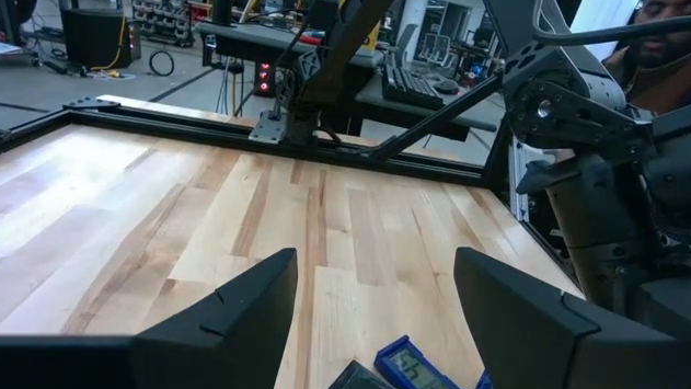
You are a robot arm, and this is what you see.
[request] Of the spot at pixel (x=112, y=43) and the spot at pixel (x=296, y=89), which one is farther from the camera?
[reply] The spot at pixel (x=112, y=43)
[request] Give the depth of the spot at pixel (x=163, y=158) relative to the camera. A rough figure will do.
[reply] 52 centimetres
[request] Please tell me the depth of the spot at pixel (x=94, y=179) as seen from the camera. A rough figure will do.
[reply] 43 centimetres
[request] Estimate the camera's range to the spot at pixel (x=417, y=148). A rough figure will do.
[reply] 78 centimetres
